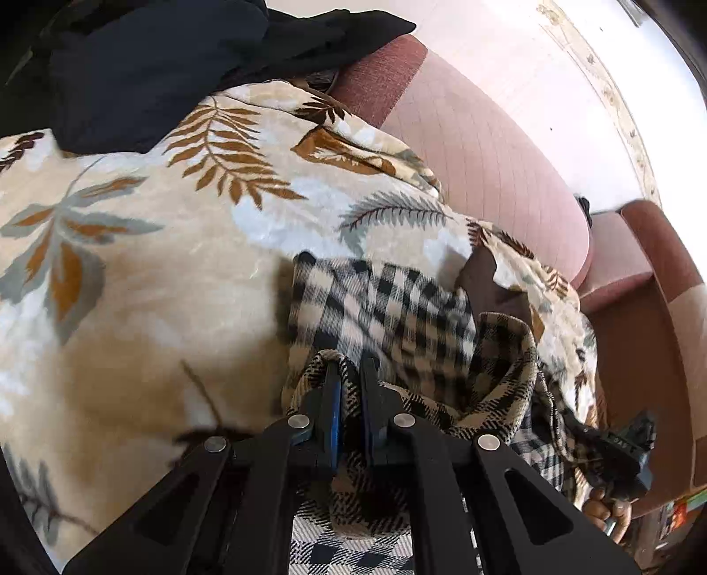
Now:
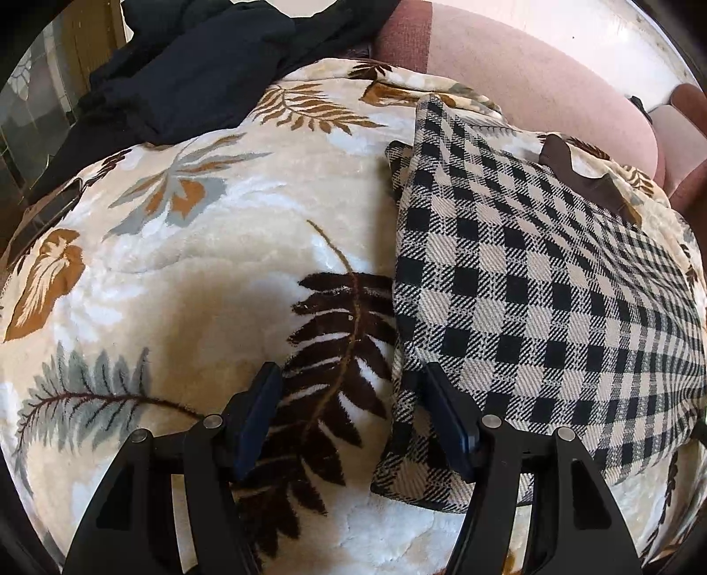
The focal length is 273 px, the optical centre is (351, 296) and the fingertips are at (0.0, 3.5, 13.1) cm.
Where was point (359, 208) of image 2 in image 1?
[240, 336]
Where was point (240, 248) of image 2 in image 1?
[109, 403]
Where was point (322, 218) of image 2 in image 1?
[197, 354]
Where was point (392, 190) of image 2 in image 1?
[286, 321]
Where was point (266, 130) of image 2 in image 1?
[169, 181]
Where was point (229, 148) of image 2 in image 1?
[122, 202]
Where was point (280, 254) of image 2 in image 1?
[151, 414]
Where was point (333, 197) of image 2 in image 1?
[215, 319]
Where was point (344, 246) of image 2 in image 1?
[217, 393]
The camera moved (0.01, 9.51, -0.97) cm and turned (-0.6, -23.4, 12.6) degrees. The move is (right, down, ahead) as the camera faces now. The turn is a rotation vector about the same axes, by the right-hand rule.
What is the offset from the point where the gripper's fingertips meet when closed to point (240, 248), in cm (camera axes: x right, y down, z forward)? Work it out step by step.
Same point in image 1: (109, 403)
Lens distortion: too large to triangulate
Depth by eye: about 14.2 cm
Right of the camera: about -6.2 cm
Down from the camera: about -2.7 cm
From the fingertips = (right, down, depth) - fingertips = (-6.2, -2.7, 14.2) - (0.0, 3.5, 13.1) = (-6.2, -6.2, 1.1) cm
Would closing now pinch that exact spot? no
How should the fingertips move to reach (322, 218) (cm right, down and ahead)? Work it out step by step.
Same point in image 1: (197, 354)
Lens distortion: too large to triangulate
Depth by eye: about 17.3 cm
Right of the camera: about -1.9 cm
Down from the camera: about -5.1 cm
From the fingertips = (right, down, depth) - fingertips = (-1.9, -5.1, 17.3) - (0.0, 3.5, 13.1) = (-1.9, -8.6, 4.2) cm
Would closing now pinch that exact spot? no
